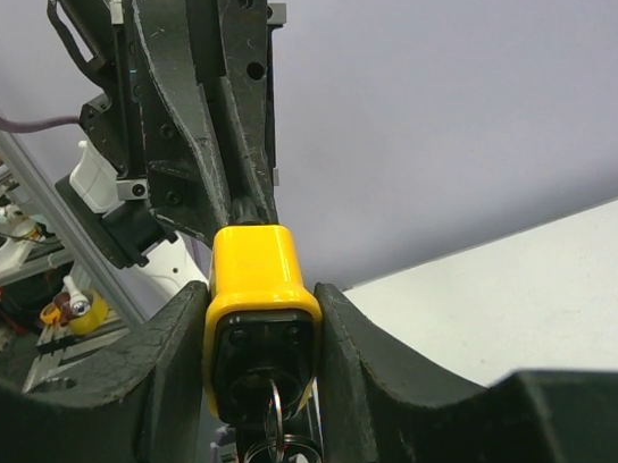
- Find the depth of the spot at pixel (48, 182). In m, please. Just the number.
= 0.728
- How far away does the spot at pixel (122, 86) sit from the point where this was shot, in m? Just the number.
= 0.220
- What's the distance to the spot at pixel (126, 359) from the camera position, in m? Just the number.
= 0.083
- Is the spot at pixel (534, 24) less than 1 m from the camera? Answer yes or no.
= Yes
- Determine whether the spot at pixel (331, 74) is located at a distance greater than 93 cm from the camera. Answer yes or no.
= No
